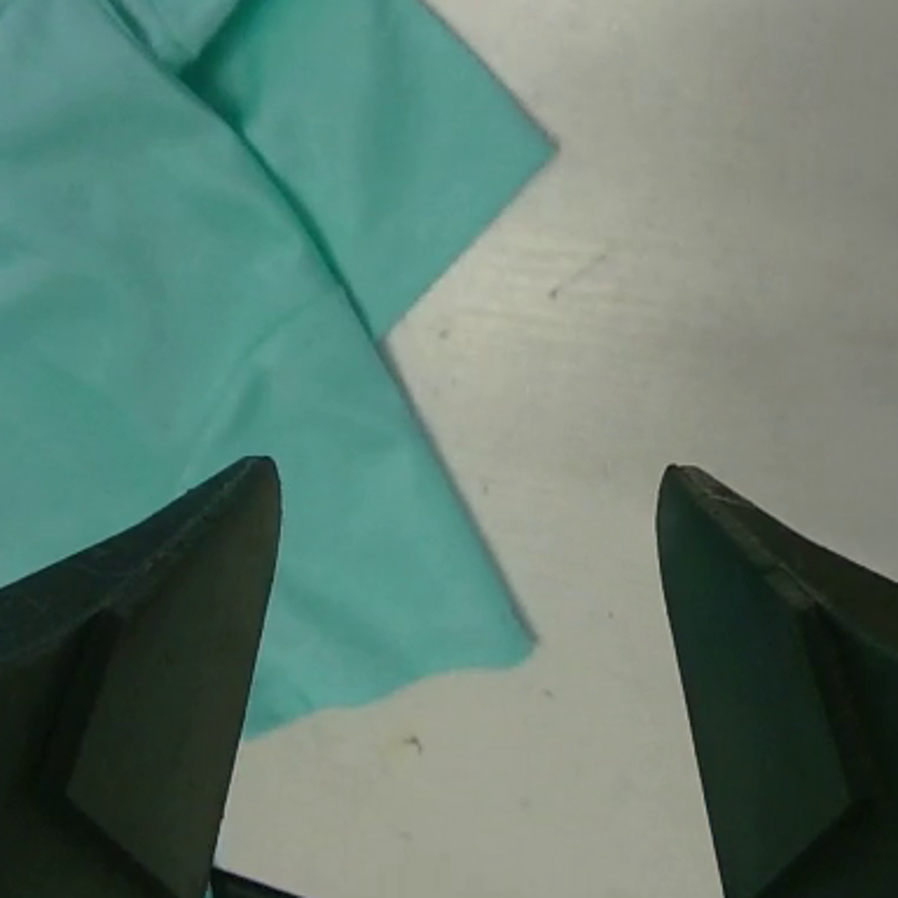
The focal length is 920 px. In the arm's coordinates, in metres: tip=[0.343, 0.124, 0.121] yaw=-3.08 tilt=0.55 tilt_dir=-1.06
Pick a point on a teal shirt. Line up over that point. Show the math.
Teal shirt: at (45, 298)
Going straight down, the gripper lands at: (582, 278)
Error right in the picture ≈ -0.181 m
Error up in the picture ≈ -0.022 m
Picture right, in the arm's axes = (cos(yaw), sin(yaw)) = (cos(-3.08), sin(-3.08)) = (-0.998, -0.062)
Picture up, in the arm's axes = (-sin(yaw), cos(yaw)) = (0.062, -0.998)
Move = error right * picture right + error up * picture up = -0.181 * (-0.998, -0.062) + (-0.022) * (0.062, -0.998) = (0.179, 0.033) m
New position = tip + move = (0.343, 0.124) + (0.179, 0.033) = (0.522, 0.157) m
Length of the move = sqrt(0.179^2 + 0.033^2) = 0.182 m
Lined up already (within 0.02 m)? 0.182 >= 0.02, so no
